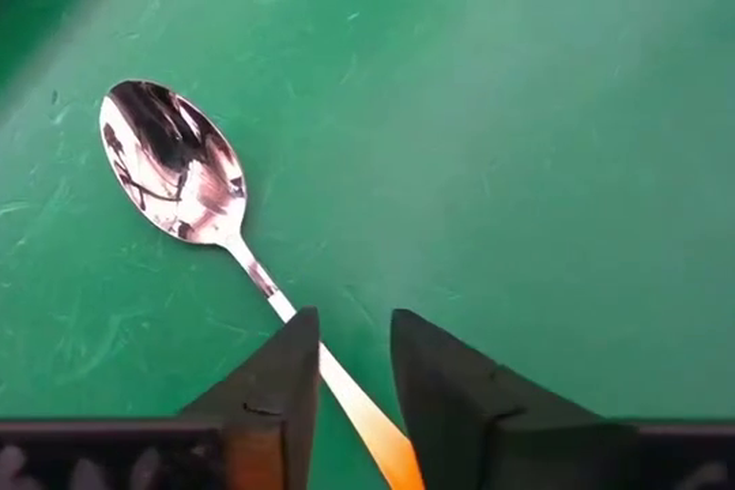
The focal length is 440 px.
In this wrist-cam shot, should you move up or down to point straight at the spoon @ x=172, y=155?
up

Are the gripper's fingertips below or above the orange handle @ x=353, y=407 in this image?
above

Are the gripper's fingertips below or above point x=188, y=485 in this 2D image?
above

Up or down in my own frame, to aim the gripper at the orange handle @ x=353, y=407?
down

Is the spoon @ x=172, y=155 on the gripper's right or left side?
left

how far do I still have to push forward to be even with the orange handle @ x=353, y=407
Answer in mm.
7

